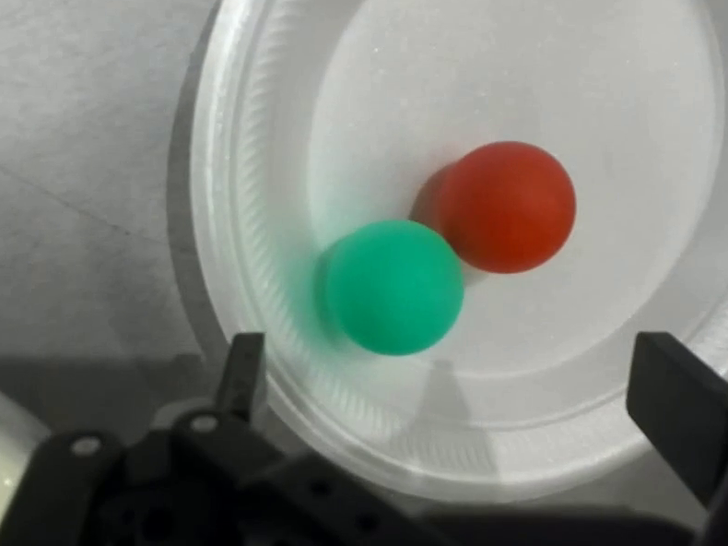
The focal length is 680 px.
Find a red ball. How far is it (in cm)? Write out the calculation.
Position in the image: (505, 206)
Opposite edges: (454, 162), (558, 250)
Size in pixels = sqrt((558 - 454)**2 + (250 - 162)**2) = 136 px
Actual size ~ 4.1 cm
Distance = focal length * actual size / size in pixels = 680 * 4.1 / 136 = 20.5 cm
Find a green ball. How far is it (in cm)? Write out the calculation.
Position in the image: (395, 289)
Opposite edges: (314, 288), (463, 288)
Size in pixels = 463 - 314 = 149 px
Actual size ~ 4.6 cm
Distance = focal length * actual size / size in pixels = 680 * 4.6 / 149 = 21.0 cm
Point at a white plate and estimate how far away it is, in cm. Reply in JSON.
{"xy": [522, 54], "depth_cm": 21.4}
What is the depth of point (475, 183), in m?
0.198
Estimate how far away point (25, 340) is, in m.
0.197
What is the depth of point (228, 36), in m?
0.168
